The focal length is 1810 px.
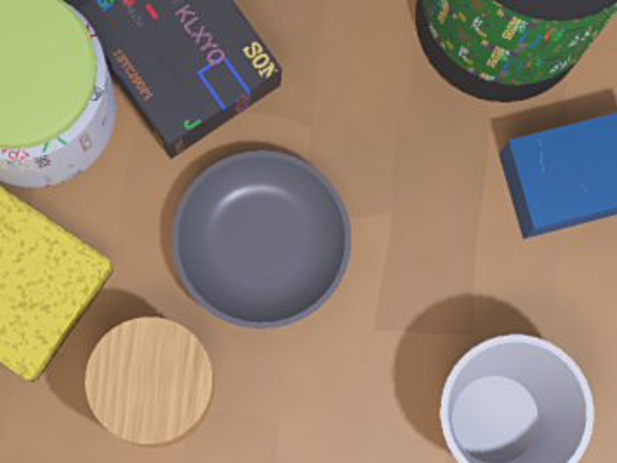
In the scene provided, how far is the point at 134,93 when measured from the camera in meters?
0.856

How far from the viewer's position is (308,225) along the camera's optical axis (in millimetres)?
882

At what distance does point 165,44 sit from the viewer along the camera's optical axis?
860mm

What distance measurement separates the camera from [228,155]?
0.890 meters

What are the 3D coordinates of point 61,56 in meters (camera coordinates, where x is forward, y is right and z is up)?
(0.795, -0.108, 0.077)

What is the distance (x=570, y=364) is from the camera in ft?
2.643

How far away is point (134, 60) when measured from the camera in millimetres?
858

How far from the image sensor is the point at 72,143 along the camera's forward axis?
81.6 centimetres

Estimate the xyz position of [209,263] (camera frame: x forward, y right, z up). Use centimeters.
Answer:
(87.7, -4.8, -1.6)

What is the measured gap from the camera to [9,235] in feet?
2.807

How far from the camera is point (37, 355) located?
84.8 centimetres
